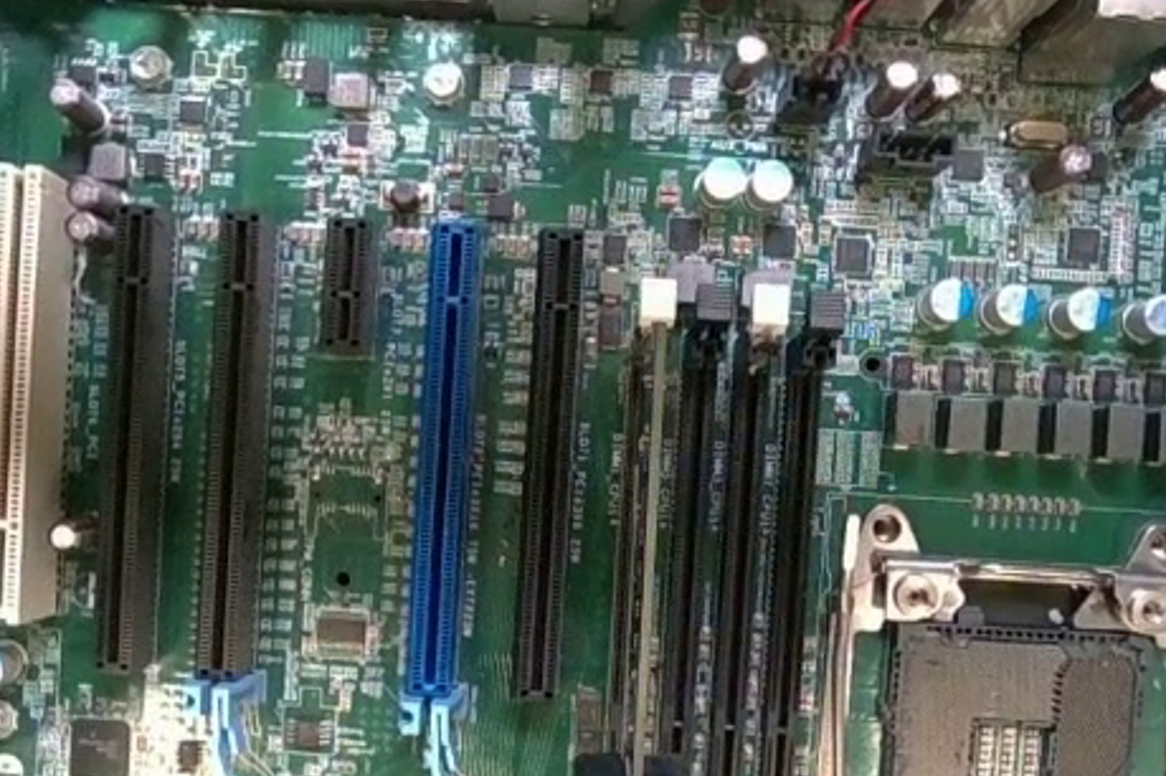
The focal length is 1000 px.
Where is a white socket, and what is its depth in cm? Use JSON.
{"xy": [16, 391], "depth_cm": 18.1}
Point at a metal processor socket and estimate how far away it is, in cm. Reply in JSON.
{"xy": [1022, 759], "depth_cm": 19.8}
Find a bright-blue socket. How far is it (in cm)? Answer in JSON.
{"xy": [444, 467], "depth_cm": 19.0}
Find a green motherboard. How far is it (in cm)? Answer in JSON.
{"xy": [328, 571], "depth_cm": 19.7}
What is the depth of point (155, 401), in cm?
19.2
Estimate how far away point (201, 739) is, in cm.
19.8
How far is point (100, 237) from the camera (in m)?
0.19
